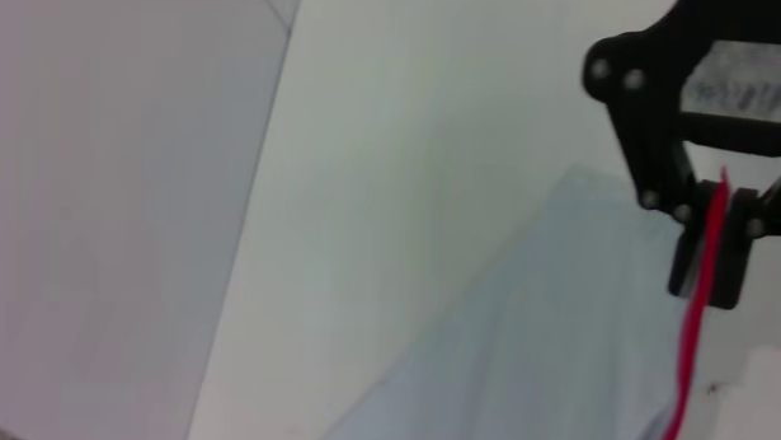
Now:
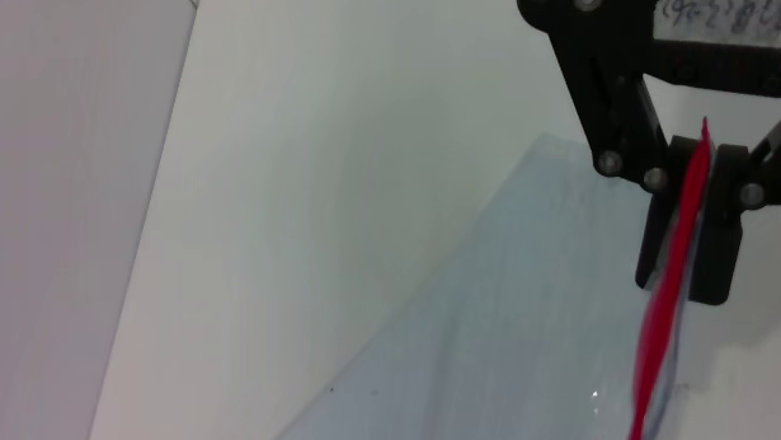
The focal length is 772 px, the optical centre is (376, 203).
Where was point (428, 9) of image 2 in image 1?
[502, 38]
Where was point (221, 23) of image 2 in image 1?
[313, 46]
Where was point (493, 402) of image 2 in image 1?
[550, 391]
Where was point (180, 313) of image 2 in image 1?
[275, 304]
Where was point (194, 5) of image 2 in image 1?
[289, 30]
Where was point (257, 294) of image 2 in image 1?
[342, 290]
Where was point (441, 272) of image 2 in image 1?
[507, 276]
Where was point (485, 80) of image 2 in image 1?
[552, 105]
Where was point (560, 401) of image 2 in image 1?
[610, 392]
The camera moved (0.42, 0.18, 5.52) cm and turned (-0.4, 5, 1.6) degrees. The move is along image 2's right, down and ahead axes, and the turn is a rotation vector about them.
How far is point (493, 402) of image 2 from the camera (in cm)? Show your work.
In image 1: (550, 391)
Lens distortion: small
Without the rotation = (550, 391) rotated by (0.4, -5, -1.6) degrees = (485, 378)
Parallax in y = 378 - 402 = -24 px
Pixels from centre = 378 - 203 = 175 px
Depth = (focal length * move down - pixels from centre * move ahead) / parallax = (772 * 0.18 - 175 * 5.52) / (-24) = (138.96 - 966) / (-24) = -827.04 / (-24) = 34.5 cm
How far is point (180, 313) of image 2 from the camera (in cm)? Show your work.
In image 1: (275, 304)
Lens distortion: small
Without the rotation = (275, 304) rotated by (0.4, -5, -1.6) degrees = (208, 304)
Parallax in x = 208 - 180 = 28 px
Pixels from centre = 208 - 376 = -168 px
Depth = (focal length * move right - pixels from centre * move ahead) / parallax = (772 * 0.42 - (-168) * 5.52) / 28 = (324.24 - (-927.36)) / 28 = 1251.6 / 28 = 44.7 cm
